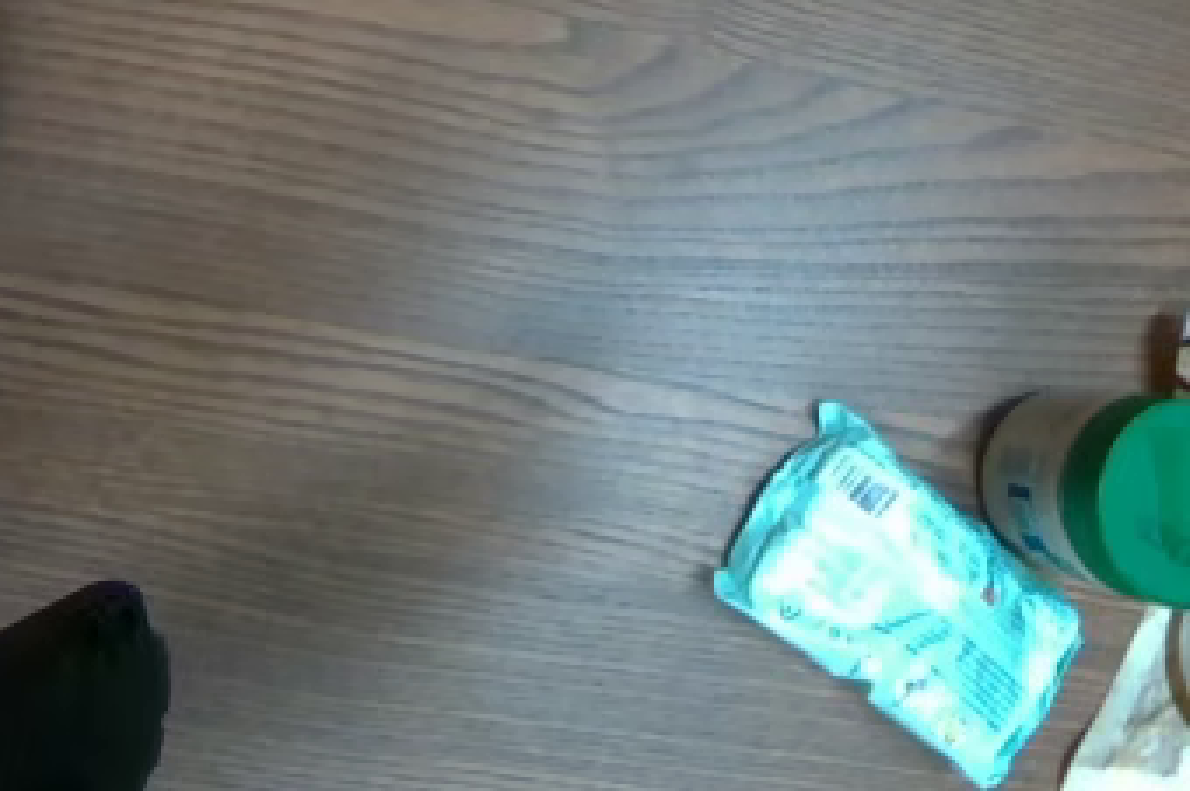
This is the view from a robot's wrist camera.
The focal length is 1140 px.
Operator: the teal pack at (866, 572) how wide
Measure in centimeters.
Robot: 6.8 centimeters, roughly.
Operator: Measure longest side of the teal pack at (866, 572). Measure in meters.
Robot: I'd put the teal pack at (866, 572) at 0.121 meters.
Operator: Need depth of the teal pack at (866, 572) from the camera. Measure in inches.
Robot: Roughly 15.4 inches.
